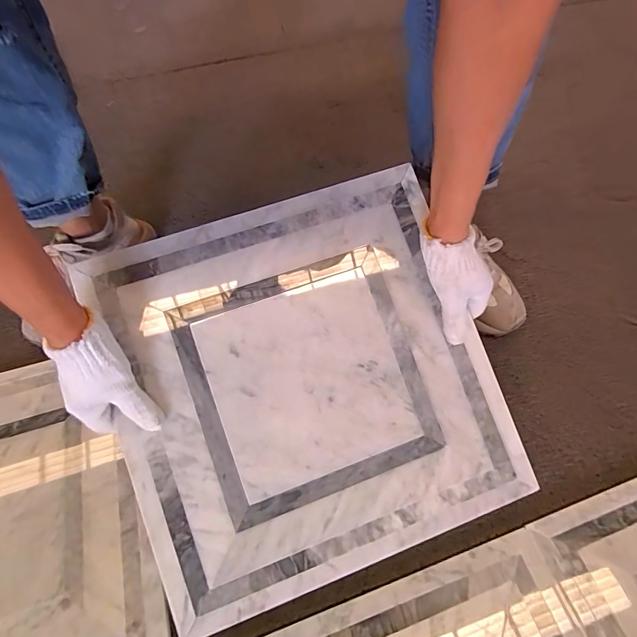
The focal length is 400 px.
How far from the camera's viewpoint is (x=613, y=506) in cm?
46.6

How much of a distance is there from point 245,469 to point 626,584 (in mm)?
424

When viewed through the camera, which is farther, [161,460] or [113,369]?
[161,460]

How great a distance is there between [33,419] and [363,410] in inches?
17.04

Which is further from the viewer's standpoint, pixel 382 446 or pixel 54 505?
pixel 54 505

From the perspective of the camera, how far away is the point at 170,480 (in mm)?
418

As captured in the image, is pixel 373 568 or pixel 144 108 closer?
pixel 373 568

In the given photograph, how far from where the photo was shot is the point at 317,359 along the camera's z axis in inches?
17.34

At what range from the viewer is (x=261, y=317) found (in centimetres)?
44.2

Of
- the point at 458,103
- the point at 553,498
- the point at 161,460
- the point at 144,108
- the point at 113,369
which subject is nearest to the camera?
the point at 458,103

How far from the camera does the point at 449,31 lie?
274 millimetres

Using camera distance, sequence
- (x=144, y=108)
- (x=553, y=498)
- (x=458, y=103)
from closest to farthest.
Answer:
(x=458, y=103) < (x=553, y=498) < (x=144, y=108)

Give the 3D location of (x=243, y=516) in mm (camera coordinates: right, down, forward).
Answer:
(-76, 203, 418)

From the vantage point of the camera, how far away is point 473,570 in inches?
17.53

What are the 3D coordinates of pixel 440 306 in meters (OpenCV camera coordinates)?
(0.138, -0.014, 0.454)

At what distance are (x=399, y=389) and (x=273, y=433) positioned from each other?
144mm

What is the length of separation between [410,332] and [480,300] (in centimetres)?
8.5

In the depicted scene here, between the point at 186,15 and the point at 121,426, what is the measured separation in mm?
1126

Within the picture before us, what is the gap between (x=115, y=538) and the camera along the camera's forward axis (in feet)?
1.535

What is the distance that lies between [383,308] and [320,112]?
0.657 m

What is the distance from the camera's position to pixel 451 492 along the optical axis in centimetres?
43.6

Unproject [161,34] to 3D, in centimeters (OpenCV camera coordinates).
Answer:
(-40.6, -73.8, 105.3)

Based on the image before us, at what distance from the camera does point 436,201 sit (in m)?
0.383
